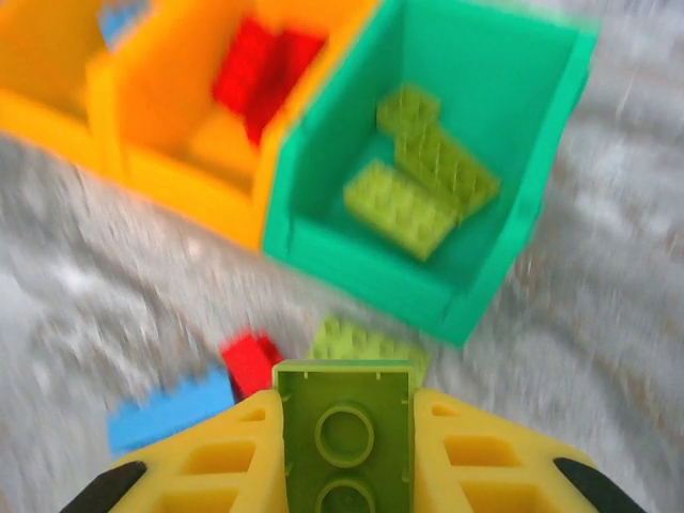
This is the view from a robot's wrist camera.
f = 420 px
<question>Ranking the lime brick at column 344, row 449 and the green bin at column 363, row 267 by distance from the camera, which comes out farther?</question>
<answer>green bin</answer>
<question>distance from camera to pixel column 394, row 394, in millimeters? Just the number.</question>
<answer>88</answer>
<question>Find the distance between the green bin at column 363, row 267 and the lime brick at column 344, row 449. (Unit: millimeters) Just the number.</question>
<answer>131</answer>
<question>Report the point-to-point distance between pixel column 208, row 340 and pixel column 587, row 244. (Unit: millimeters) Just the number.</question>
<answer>238</answer>
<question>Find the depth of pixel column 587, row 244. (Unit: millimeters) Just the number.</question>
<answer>255</answer>
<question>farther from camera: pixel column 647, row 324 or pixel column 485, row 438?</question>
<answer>pixel column 647, row 324</answer>
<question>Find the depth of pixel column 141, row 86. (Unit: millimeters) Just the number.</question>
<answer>251</answer>
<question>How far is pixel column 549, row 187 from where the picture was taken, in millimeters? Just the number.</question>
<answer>273</answer>
